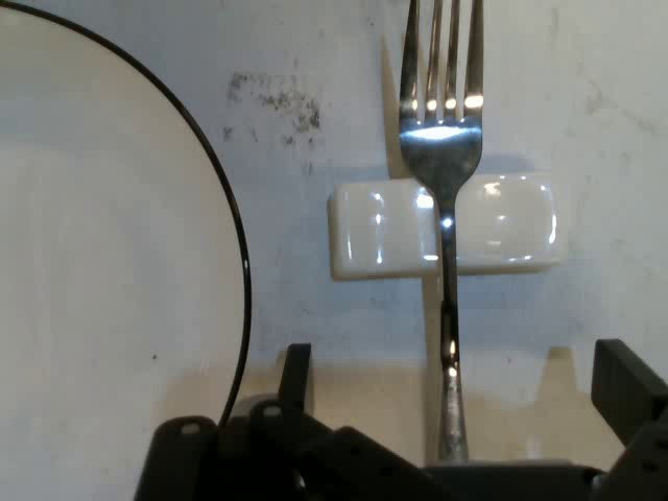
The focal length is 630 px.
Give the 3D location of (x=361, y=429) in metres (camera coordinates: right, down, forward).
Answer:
(0.009, 0.060, 0.211)

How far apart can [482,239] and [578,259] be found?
0.122 feet

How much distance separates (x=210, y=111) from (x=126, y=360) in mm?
89

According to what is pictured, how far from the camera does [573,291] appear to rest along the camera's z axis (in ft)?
0.706

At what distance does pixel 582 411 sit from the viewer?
0.695 ft

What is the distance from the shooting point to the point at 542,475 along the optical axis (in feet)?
0.337

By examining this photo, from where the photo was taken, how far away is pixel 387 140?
0.219 metres

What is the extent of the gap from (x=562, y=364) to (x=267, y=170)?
0.391 ft

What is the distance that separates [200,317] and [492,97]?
0.409 ft

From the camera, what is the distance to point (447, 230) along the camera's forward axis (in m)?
0.204

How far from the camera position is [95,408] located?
8.18 inches

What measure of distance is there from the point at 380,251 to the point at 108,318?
9.3 centimetres

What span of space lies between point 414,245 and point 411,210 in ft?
0.038

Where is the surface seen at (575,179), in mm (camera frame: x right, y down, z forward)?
(83, -24, 218)

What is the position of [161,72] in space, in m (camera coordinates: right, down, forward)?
(-0.060, -0.062, 0.221)

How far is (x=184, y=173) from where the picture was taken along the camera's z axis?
0.670ft

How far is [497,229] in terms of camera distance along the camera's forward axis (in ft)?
0.673

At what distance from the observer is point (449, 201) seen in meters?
0.203
